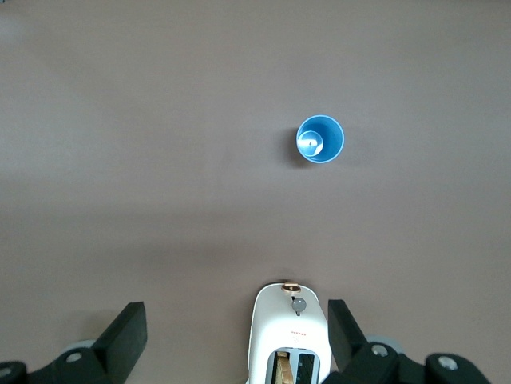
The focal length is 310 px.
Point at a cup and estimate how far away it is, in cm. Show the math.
Position in the image: (320, 135)
Endpoints: (320, 115), (320, 162)
Size in pixels = 162 - 115 = 47 px
Real size ~ 8.9 cm
Distance = focal length * real size / size in pixels = 310 * 8.9 / 47 = 58.7 cm
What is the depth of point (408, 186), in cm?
64.5
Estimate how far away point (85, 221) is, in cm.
65.8
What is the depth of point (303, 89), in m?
0.629
